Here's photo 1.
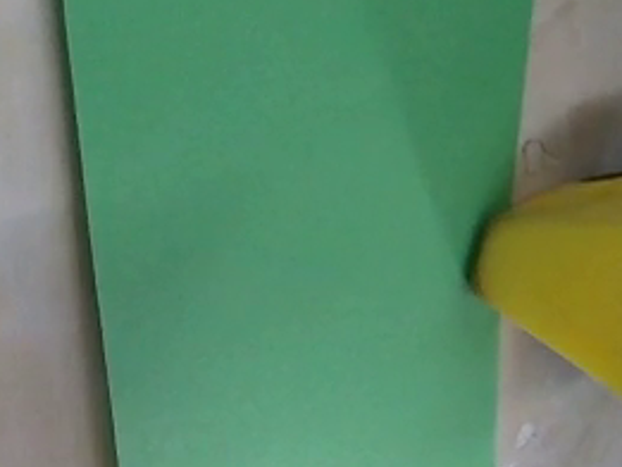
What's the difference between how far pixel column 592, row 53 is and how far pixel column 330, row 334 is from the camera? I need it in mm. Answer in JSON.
{"result_mm": 44}
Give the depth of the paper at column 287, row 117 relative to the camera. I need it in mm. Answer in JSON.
{"result_mm": 129}
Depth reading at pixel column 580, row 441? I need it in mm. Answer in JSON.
{"result_mm": 257}
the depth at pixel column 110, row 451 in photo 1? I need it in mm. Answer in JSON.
{"result_mm": 121}
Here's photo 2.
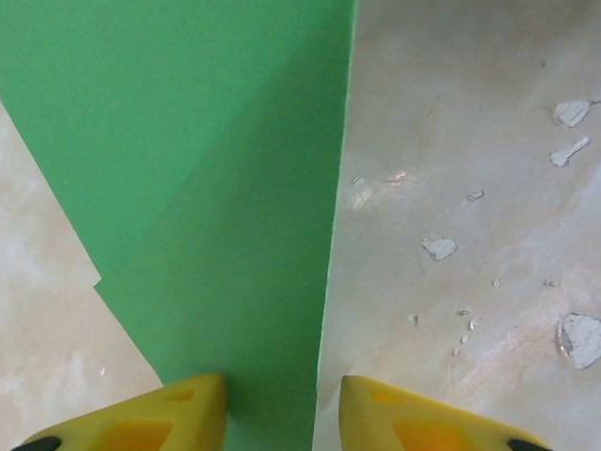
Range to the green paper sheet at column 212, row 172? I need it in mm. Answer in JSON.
{"result_mm": 101}
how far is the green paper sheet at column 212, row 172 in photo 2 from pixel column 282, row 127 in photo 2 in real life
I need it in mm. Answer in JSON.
{"result_mm": 20}
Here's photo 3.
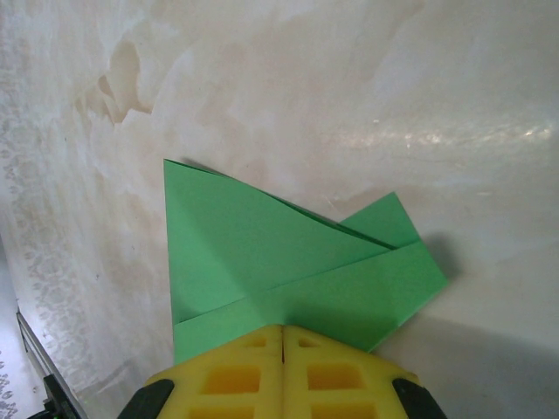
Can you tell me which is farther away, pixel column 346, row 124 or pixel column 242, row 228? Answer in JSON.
{"result": "pixel column 242, row 228"}
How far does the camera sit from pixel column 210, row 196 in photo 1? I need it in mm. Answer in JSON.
{"result_mm": 122}
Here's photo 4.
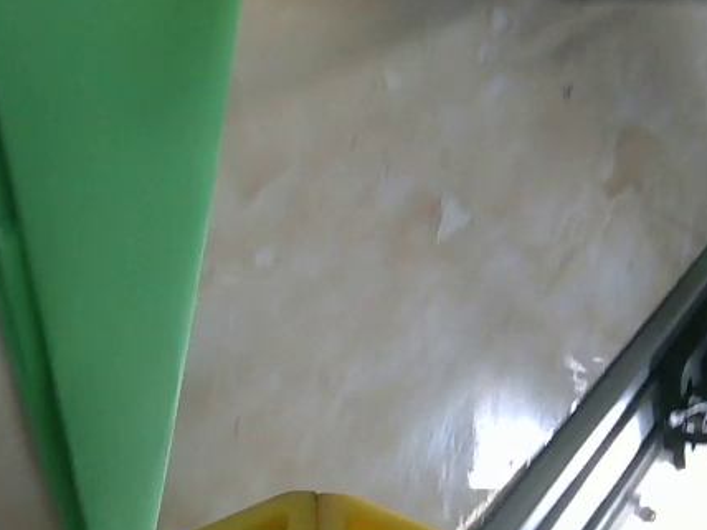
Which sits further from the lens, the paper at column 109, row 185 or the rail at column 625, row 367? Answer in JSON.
{"result": "rail"}
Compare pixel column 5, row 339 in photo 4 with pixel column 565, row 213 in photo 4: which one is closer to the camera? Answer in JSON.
{"result": "pixel column 5, row 339 in photo 4"}
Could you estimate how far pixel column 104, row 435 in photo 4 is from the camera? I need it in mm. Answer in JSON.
{"result_mm": 117}
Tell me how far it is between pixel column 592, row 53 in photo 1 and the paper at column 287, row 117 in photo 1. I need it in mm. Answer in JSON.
{"result_mm": 92}
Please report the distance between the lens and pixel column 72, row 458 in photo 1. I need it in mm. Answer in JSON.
{"result_mm": 116}
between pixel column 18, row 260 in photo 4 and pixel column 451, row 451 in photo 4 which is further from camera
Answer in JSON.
{"result": "pixel column 451, row 451 in photo 4"}
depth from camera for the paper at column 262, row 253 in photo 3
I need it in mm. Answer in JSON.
{"result_mm": 92}
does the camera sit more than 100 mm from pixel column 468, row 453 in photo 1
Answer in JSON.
{"result": true}
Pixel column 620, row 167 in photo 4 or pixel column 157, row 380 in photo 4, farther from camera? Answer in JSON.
{"result": "pixel column 620, row 167 in photo 4"}
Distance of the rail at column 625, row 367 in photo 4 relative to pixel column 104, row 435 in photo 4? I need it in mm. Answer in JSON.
{"result_mm": 230}
